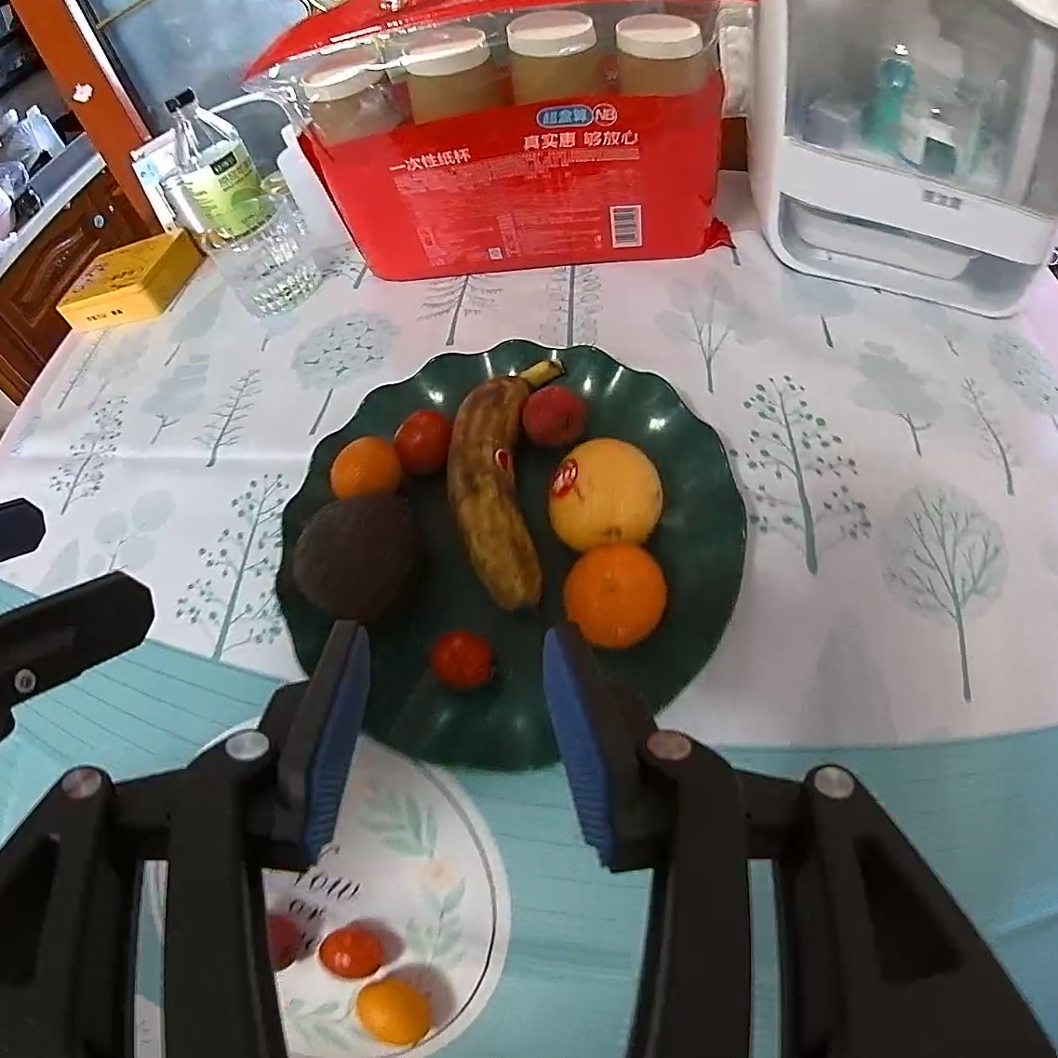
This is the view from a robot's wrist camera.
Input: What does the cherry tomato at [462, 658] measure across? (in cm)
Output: 3.0cm
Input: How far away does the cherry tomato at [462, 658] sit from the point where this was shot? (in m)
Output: 0.246m
